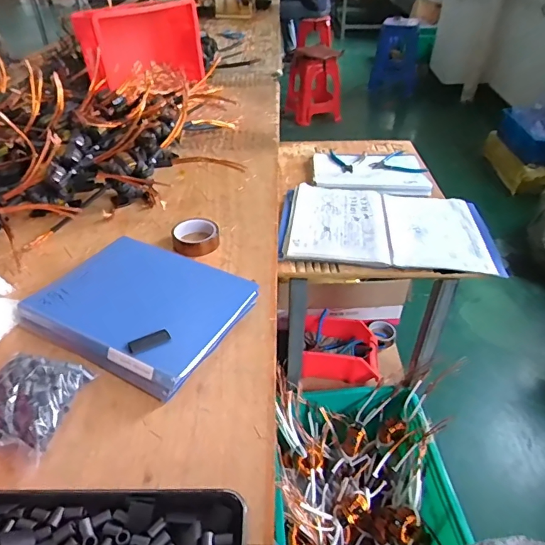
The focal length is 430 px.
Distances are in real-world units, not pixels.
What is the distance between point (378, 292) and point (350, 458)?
0.543 meters

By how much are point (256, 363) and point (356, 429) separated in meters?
0.666

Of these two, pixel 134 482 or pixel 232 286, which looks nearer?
pixel 134 482

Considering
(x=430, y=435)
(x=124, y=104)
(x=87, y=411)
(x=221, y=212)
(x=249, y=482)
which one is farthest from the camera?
(x=124, y=104)

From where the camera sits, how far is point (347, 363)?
119.5 centimetres

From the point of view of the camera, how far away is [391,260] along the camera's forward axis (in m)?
0.927

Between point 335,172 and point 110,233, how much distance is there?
627mm

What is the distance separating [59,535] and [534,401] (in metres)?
1.537

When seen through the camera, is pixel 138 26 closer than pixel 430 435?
No

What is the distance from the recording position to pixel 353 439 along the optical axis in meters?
1.172

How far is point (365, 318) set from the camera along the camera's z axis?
1.436m

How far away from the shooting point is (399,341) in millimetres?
1445

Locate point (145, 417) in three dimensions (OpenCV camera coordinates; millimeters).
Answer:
(-167, 192, 574)

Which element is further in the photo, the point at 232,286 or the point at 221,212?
the point at 221,212

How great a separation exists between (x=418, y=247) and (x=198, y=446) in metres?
0.659

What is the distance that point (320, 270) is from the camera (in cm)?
91.2

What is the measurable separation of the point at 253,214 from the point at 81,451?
22.39 inches

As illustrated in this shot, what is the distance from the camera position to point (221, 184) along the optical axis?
1.066 m

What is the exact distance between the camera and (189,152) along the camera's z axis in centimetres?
121.0

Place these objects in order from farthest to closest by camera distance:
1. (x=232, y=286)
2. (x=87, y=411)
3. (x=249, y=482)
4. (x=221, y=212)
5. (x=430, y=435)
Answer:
(x=430, y=435)
(x=221, y=212)
(x=232, y=286)
(x=87, y=411)
(x=249, y=482)

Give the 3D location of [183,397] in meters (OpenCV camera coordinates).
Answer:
(-0.123, 0.171, 0.598)

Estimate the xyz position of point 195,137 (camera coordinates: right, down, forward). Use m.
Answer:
(-0.230, -0.404, 1.303)

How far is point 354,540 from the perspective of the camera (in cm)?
108.1
